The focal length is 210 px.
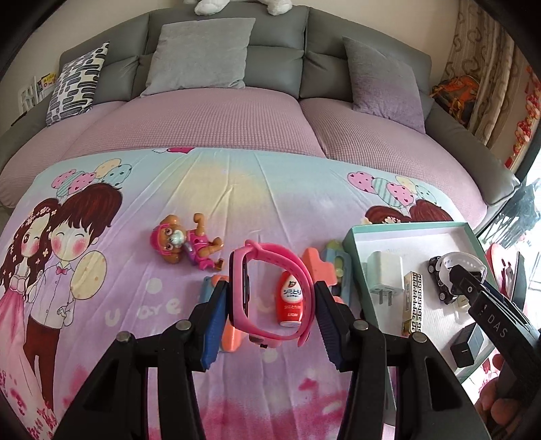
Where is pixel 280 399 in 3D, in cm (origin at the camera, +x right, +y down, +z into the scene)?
(0.9, 14.2, 13.6)

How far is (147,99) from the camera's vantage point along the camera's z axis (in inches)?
20.43

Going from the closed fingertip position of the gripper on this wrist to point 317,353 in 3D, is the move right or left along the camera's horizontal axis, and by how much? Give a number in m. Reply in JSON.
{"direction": "right", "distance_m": 0.045}

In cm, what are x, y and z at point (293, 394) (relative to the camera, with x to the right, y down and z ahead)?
(2.1, 13.9, 13.9)

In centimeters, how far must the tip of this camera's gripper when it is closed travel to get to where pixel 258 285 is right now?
7.5

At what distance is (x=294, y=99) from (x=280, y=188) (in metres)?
0.675

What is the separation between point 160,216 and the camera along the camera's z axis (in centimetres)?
23.5

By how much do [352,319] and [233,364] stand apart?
4.94 inches

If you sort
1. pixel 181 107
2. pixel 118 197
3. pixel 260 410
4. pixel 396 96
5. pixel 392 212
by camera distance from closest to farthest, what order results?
pixel 260 410 < pixel 118 197 < pixel 392 212 < pixel 181 107 < pixel 396 96

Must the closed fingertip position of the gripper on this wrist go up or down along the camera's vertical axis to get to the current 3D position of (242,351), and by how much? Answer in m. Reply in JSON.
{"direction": "down", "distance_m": 0.070}

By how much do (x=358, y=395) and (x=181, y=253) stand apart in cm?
20.1

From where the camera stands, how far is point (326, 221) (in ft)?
0.860

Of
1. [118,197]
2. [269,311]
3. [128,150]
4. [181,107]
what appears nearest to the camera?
[269,311]

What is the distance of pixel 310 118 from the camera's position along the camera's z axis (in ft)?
2.007

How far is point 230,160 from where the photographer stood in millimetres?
319

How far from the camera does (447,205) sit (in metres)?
0.337

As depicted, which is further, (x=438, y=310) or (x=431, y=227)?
(x=431, y=227)

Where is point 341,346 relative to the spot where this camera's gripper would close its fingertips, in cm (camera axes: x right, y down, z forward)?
(2.8, 0.9, -6.3)

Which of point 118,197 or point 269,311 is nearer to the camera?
point 269,311

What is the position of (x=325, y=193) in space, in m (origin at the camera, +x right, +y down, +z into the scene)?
(0.083, -0.058, 0.296)

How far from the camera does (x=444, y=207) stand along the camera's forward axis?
326mm

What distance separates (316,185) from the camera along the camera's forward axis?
30.4 cm

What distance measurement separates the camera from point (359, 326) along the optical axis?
0.241ft

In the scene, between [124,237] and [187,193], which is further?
[187,193]

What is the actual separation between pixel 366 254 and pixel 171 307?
22.7 cm

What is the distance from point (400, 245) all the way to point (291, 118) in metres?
0.432

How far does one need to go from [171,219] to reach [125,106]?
655 mm
